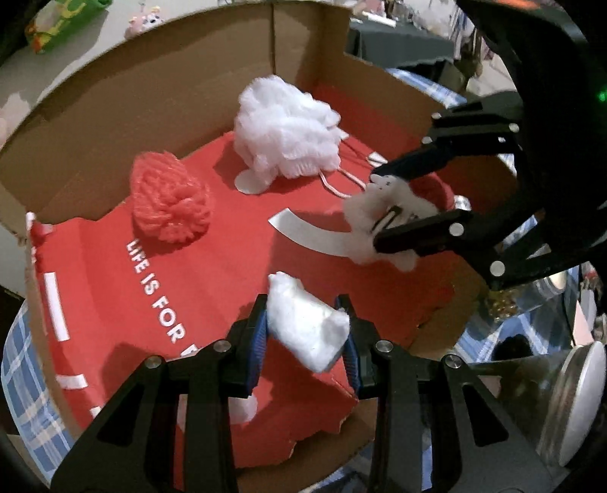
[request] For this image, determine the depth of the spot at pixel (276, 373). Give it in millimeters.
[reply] 126 millimeters
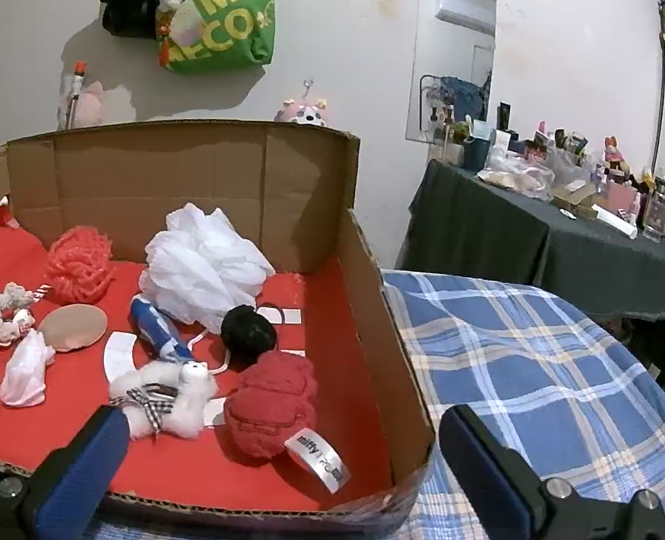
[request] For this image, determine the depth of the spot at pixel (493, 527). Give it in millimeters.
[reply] 69 millimeters
